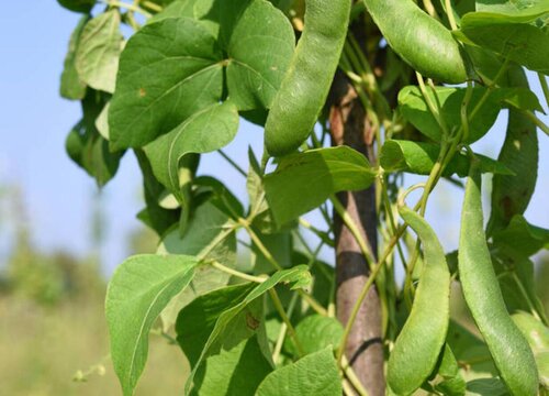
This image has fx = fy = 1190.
Q: How much distance separates the camera from the heart-shaped leaf seen at <314, 179>?
A: About 556 millimeters
Q: Checking: how far is the green bean pod seen at <517, 162> from my camera right now?
A: About 567 millimeters
Q: Can you measure the green bean pod seen at <517, 162> to the heart-shaped leaf seen at <314, 179>?
A: About 98 millimeters
Q: What is the distance between the camera and the point at <183, 37>?
A: About 576 millimeters
Q: Tell me if the point at <380, 297> is beyond 1000 millimeters from the camera.
A: Nope
